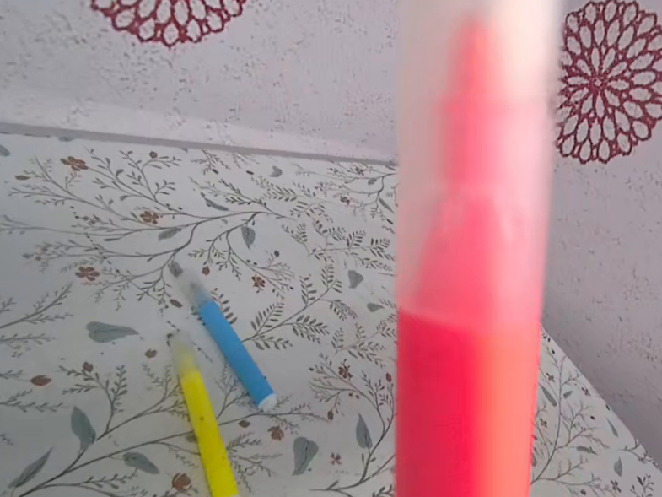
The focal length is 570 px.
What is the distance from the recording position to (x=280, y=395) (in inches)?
18.48

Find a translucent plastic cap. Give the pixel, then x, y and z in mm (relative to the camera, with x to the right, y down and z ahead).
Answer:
[480,29], at (13, -18, 48)

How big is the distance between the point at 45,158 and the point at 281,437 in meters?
0.30

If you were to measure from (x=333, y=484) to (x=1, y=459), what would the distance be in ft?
0.66

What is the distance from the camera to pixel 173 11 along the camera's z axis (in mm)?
608

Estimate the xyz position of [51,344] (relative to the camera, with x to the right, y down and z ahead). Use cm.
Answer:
(-17.6, 6.0, 42.2)

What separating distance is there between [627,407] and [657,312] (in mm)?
133

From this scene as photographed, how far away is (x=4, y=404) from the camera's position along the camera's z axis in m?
0.38

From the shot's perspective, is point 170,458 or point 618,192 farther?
point 618,192

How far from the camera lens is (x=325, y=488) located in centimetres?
42.2

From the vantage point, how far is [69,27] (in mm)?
572

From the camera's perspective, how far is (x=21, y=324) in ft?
1.39

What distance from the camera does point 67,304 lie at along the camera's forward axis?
1.476 ft

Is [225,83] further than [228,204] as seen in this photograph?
Yes

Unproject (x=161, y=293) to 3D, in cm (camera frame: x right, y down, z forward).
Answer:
(-12.8, 3.4, 49.4)

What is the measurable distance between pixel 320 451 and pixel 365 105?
1.702ft

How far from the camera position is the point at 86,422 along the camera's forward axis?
391 mm

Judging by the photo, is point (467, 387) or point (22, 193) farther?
point (22, 193)
